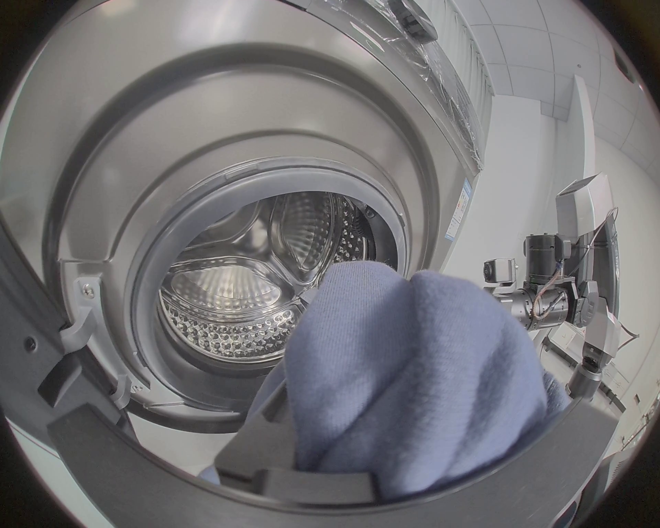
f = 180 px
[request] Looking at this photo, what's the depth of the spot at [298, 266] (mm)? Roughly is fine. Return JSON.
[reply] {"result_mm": 516}
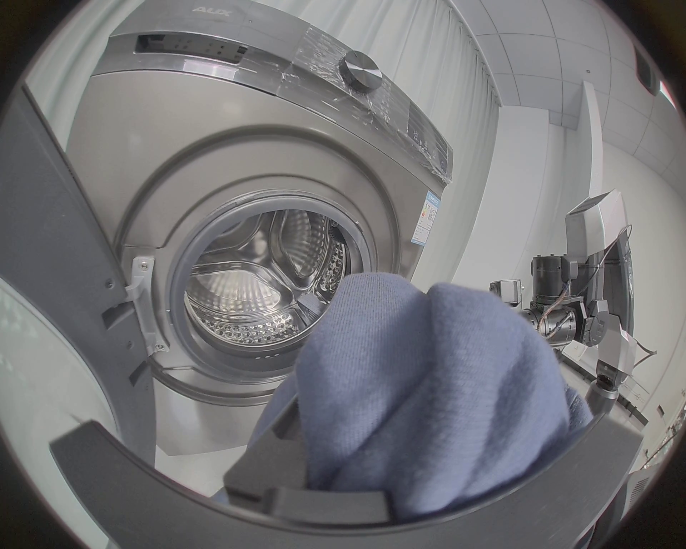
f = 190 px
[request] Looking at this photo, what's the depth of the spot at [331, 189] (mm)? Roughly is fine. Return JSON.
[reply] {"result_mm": 232}
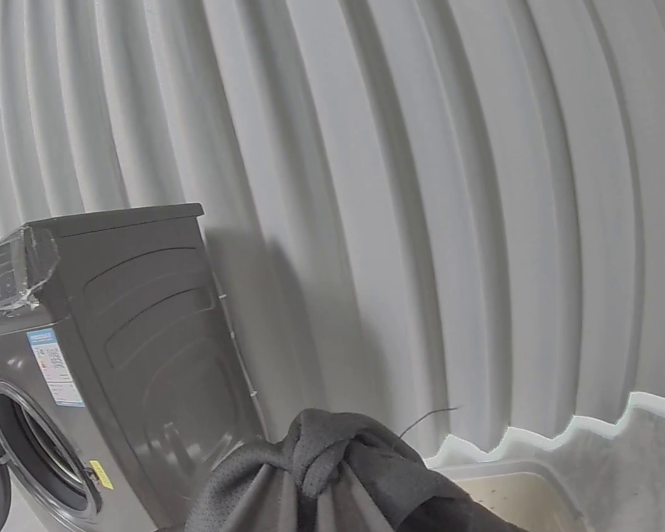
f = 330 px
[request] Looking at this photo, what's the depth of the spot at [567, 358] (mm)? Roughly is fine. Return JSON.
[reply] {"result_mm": 750}
